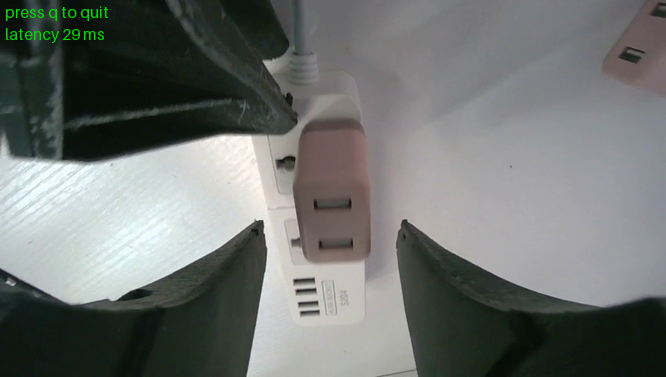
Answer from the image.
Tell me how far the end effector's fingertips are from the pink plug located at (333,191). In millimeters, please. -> 45 millimeters
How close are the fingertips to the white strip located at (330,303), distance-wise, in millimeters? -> 82 millimeters
